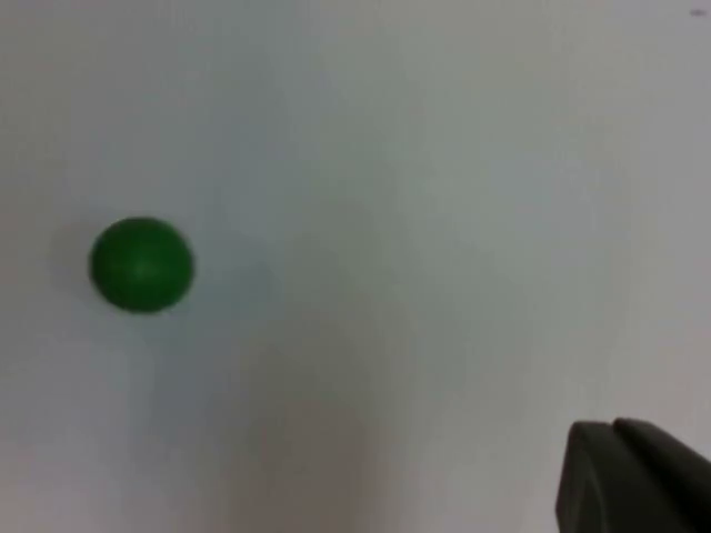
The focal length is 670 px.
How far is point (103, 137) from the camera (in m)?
0.35
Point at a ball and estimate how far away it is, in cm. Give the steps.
Position in the image: (140, 263)
Opposite edges: (90, 265), (194, 265)
Size in the image = 194 - 90 = 104 px
Real size: about 4.4 cm
Distance = focal length * real size / size in the image = 670 * 4.4 / 104 = 28.3 cm
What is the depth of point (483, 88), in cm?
36.9
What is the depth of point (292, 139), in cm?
35.4
